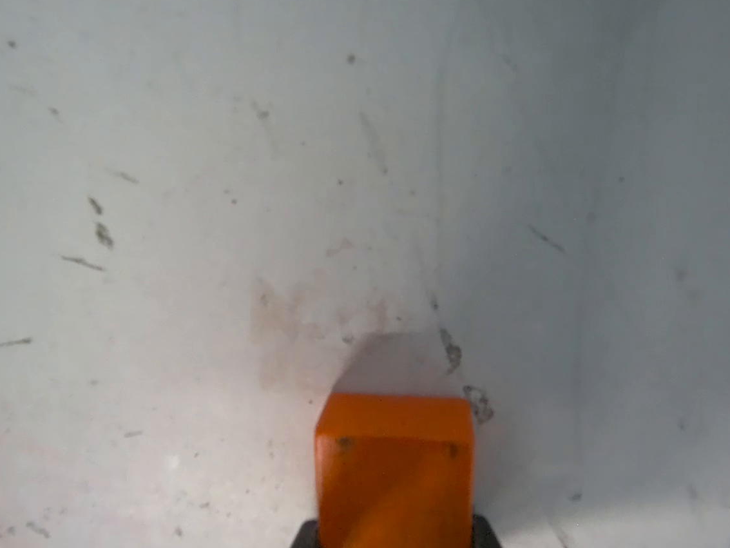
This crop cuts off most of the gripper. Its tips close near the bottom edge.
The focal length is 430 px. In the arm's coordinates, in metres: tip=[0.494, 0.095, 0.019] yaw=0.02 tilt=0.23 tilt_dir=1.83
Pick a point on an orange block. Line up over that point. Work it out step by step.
Orange block: at (392, 447)
Spot straight below the gripper: (386, 537)
Gap right in the image ≈ 0.002 m
Gap up in the image ≈ 0.030 m
Image right, in the arm's axes = (cos(yaw), sin(yaw)) = (cos(0.02), sin(0.02)) = (1.000, 0.020)
Image up, in the arm's axes = (-sin(yaw), cos(yaw)) = (-0.020, 1.000)
Move = gap right · image right + gap up · image up = 0.002 · (1.000, 0.020) + 0.030 · (-0.020, 1.000) = (0.001, 0.030) m
Target = tip + move = (0.494, 0.095) + (0.001, 0.030) = (0.495, 0.125) m
Distance to move = √(0.001² + 0.030²) = 0.030 m
Lined up already (within 0.02 m)? 0.030 ≥ 0.02, so no
